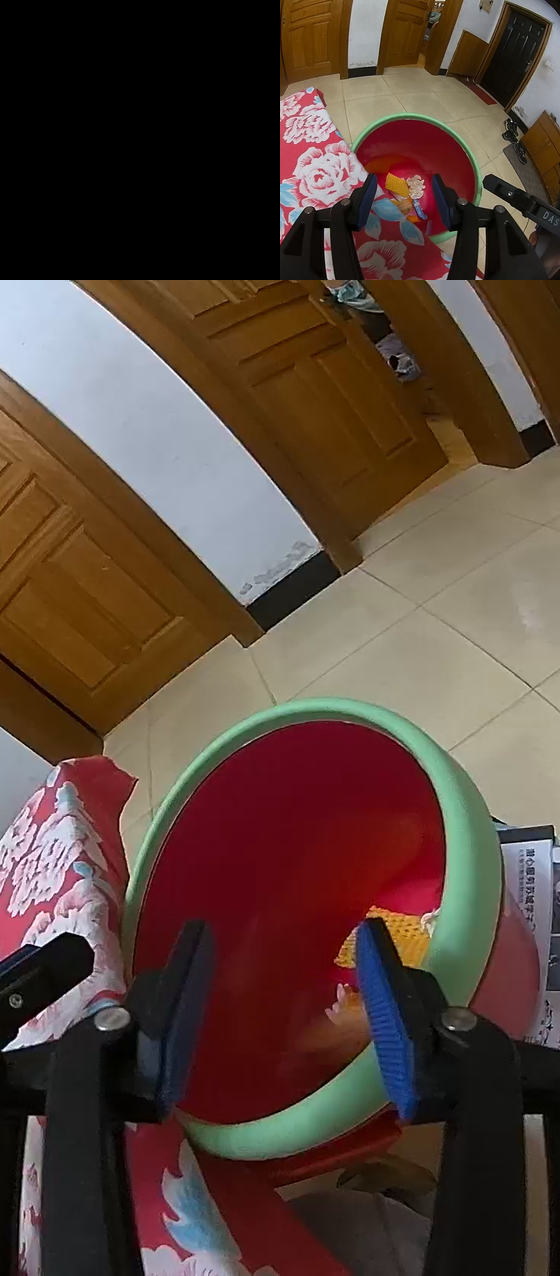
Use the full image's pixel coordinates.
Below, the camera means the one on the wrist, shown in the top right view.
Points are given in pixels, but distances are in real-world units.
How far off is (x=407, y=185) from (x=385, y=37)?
1516 millimetres

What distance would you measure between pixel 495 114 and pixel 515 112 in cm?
50.2

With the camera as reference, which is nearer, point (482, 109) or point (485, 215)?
point (485, 215)

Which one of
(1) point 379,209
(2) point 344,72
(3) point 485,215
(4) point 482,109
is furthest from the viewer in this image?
(4) point 482,109

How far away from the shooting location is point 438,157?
1.101ft

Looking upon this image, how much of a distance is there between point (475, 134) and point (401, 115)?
110.8cm

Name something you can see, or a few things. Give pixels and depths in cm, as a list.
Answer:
- crumpled tissue (416, 186): 40.6 cm
- blue-white tube (420, 211): 36.9 cm
- red floral cloth (300, 163): 12.6 cm

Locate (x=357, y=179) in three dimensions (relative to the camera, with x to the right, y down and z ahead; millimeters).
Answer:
(-76, 48, 144)

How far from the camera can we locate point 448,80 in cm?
197.0

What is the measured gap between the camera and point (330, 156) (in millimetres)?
150

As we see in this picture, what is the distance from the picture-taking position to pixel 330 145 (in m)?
0.16

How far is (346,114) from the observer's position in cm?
93.7

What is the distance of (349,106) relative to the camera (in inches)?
39.36

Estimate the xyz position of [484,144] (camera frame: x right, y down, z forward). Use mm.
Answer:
(611, 37, 1160)

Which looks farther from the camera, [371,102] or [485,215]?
[371,102]

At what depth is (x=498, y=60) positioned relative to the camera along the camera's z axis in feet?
5.99

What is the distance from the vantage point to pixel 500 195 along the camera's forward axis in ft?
0.38

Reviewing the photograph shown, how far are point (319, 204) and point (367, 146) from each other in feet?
0.51
